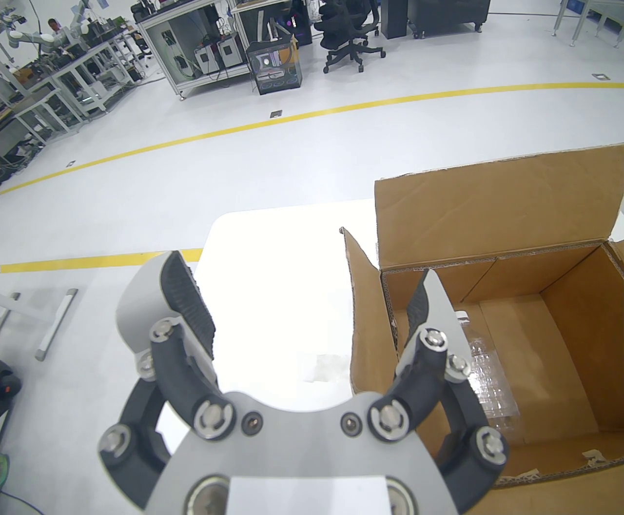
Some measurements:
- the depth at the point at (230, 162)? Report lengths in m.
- I'd say 1.922m.
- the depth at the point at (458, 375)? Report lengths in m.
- I'd say 0.077m.
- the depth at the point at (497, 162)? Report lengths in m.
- I'd say 0.238m.
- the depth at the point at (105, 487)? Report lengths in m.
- I'd say 0.877m.
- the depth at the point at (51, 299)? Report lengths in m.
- I'd say 1.510m.
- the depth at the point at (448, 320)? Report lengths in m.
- I'd say 0.090m.
